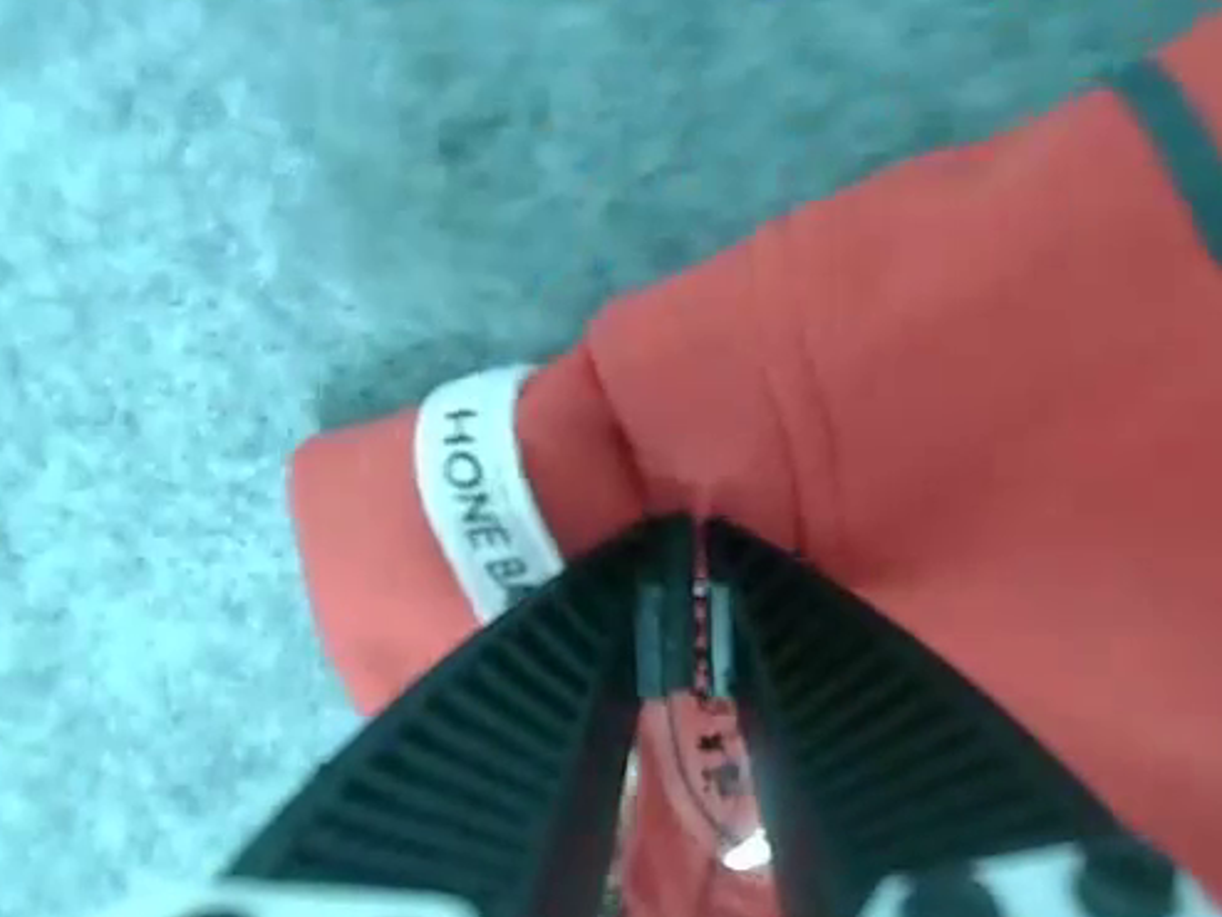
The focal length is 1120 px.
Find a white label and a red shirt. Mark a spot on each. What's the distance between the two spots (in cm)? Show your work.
White label: pixel (477, 489), depth ≈ 11.1 cm
Red shirt: pixel (1079, 434), depth ≈ 10.9 cm
Gap across the image ≈ 5.9 cm
Depth gap = 11.1 - 10.9 = 0.2 cm
Straight-line distance = √(gap across the image² + depth gap²) = √(5.9² + 0.2²) = 5.9 cm
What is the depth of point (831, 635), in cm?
10.7
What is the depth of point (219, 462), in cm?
12.0
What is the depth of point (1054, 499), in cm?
11.1
